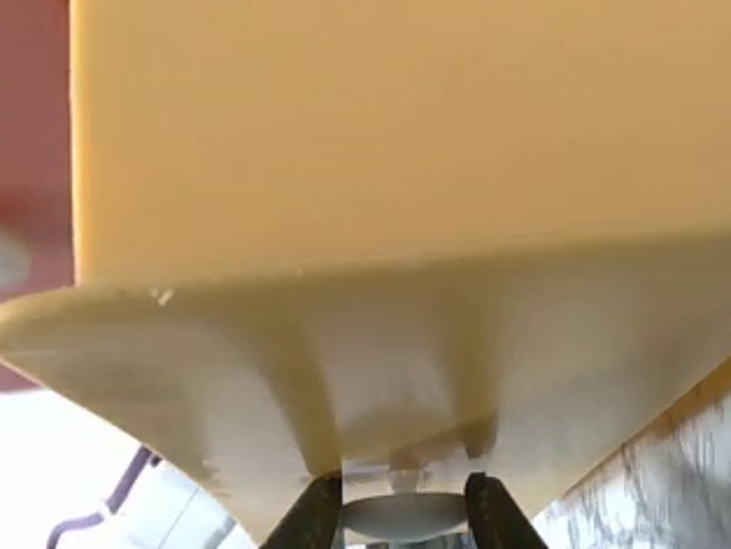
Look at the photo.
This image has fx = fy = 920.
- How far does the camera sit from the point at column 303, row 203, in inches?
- Around 2.6 in.
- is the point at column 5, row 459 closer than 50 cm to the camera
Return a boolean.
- False
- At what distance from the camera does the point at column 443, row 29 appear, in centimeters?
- Around 7.0 cm.
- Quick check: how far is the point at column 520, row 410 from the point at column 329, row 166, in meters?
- Around 0.051 m.
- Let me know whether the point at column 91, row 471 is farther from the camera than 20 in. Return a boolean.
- True
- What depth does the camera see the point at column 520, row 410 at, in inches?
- Around 4.2 in.
